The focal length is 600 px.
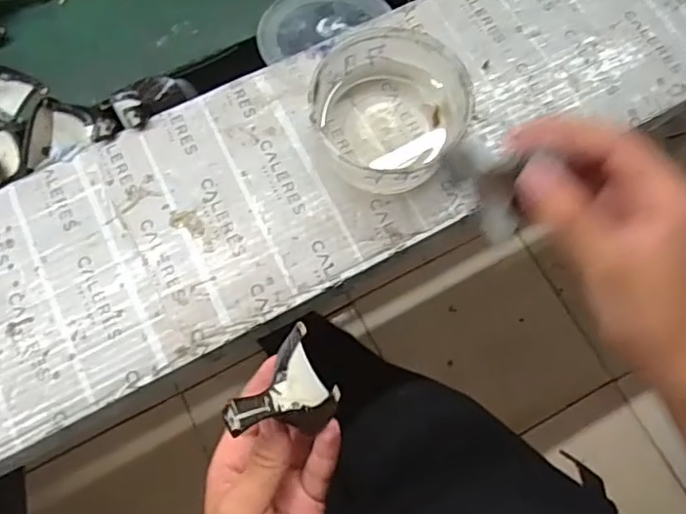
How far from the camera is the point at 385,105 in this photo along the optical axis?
1.586ft

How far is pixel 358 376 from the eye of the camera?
69.0cm

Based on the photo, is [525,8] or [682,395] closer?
[682,395]

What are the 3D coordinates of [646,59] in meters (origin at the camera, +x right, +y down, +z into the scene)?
(0.262, -0.171, 0.505)

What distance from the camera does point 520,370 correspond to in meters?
1.215

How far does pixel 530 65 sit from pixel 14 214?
0.442 metres

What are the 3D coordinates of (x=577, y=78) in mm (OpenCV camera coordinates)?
(200, -153, 501)

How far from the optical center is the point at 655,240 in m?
0.290

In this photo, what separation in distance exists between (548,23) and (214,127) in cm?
30.8

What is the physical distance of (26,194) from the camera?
473mm

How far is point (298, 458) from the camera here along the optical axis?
35.5cm

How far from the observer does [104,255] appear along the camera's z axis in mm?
459

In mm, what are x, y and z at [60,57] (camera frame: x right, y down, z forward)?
(-259, -183, 533)

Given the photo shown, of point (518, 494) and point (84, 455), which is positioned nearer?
point (518, 494)

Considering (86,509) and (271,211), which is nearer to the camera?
(271,211)

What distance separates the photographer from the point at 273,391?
0.325 meters

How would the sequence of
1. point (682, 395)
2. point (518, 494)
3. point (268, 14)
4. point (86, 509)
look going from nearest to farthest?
point (682, 395) < point (518, 494) < point (268, 14) < point (86, 509)

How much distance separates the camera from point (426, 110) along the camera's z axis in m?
0.481

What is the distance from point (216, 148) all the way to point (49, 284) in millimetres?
163

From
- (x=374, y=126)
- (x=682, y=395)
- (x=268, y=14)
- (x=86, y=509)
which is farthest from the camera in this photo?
(x=86, y=509)

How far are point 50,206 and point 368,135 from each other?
0.847 ft

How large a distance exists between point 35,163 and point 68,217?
5.8cm

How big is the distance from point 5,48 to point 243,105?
238 mm
